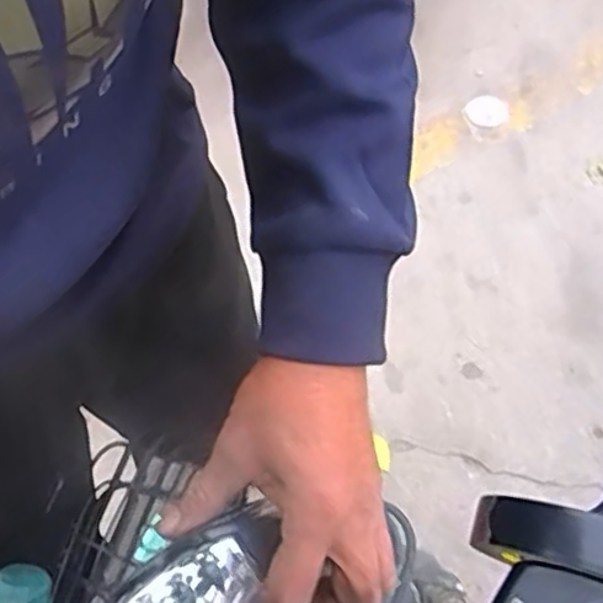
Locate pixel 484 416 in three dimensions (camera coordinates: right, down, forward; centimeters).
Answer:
(31.6, 20.0, 132.5)

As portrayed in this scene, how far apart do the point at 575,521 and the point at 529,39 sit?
180.4 cm

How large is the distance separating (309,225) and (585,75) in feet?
5.189

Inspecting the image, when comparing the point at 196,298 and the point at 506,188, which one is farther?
the point at 506,188

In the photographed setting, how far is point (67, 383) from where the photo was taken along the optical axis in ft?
1.799

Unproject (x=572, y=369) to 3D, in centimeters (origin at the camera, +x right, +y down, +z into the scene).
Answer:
(48.3, 12.2, 137.5)

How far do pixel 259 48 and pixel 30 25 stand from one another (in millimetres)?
180

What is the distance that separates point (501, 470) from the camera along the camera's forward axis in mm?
1274

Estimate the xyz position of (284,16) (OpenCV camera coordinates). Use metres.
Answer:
(-0.008, -0.129, 0.339)

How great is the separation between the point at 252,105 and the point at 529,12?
5.590 feet

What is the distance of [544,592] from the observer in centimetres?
22.7

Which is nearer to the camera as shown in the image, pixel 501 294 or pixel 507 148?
pixel 501 294

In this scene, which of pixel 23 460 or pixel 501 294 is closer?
pixel 23 460

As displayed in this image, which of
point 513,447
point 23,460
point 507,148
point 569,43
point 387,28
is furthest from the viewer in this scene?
point 569,43

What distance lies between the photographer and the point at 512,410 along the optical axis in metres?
1.333

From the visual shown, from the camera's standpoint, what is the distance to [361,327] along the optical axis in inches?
14.56

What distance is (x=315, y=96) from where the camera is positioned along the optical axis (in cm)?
34.5

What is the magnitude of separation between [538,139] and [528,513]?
1.536 meters

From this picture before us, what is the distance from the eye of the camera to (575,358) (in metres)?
1.382

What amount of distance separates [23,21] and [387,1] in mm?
203

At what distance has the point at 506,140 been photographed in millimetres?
1634

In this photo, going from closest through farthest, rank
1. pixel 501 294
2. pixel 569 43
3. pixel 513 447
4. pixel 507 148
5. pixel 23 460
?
pixel 23 460 < pixel 513 447 < pixel 501 294 < pixel 507 148 < pixel 569 43

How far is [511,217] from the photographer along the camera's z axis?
153.9 centimetres
